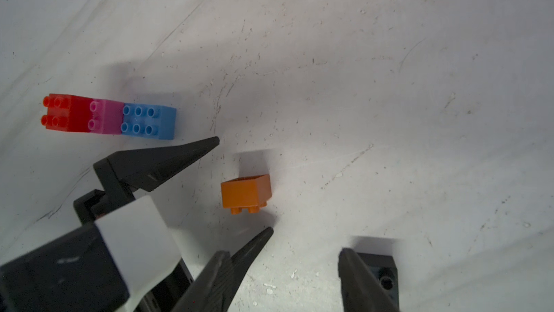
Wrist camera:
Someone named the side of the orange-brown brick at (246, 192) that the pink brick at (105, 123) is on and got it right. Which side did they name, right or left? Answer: left
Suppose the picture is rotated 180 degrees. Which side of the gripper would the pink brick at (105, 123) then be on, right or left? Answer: right
